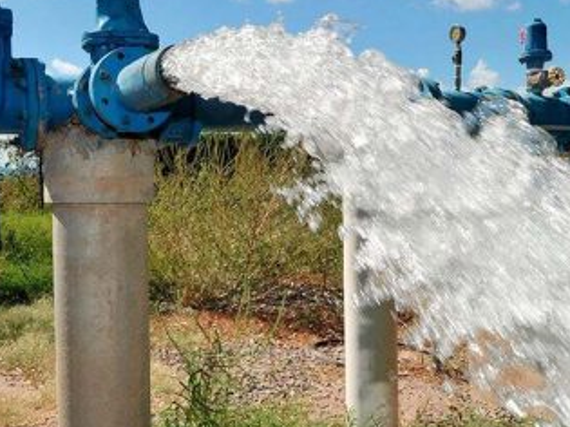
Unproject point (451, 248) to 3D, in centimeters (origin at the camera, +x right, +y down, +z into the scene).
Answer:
(37, 8, 214)

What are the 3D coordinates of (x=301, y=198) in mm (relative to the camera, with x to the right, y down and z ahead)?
(130, -120, 7738)

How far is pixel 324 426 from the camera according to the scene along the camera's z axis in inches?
138

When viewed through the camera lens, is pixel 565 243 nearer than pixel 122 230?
Yes

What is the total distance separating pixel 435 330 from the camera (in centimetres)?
232

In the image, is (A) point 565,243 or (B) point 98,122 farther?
(B) point 98,122

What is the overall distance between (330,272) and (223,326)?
4.55ft

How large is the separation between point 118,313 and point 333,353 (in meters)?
3.35

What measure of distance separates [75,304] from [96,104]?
53 centimetres

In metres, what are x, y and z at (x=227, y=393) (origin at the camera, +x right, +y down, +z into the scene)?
(-0.17, 0.54, 2.90)

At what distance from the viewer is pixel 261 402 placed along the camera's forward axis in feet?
14.3

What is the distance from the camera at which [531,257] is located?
207cm

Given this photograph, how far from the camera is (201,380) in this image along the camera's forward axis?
9.49 feet

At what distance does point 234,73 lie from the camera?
2.22 m

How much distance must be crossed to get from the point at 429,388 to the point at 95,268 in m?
2.61

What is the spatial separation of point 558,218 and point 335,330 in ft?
14.5

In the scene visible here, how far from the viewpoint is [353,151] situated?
87.6 inches

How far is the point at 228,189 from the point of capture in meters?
7.51

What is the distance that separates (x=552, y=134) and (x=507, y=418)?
61.8 inches

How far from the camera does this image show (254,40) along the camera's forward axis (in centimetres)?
236

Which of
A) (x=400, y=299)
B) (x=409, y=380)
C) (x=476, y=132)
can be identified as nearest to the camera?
(x=476, y=132)

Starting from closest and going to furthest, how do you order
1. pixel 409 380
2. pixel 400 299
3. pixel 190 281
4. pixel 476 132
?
pixel 476 132 < pixel 400 299 < pixel 409 380 < pixel 190 281

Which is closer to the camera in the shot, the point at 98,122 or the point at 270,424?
the point at 98,122
